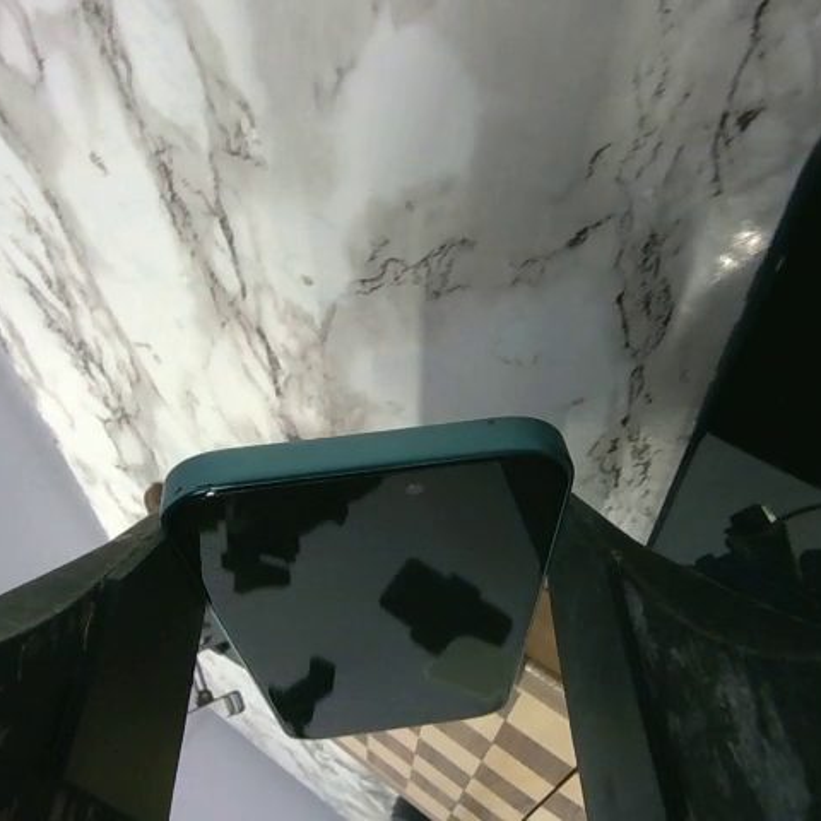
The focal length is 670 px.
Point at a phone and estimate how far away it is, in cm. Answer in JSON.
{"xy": [368, 565], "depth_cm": 12.6}
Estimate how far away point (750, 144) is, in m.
0.10
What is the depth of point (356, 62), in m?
0.13
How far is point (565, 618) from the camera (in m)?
0.13
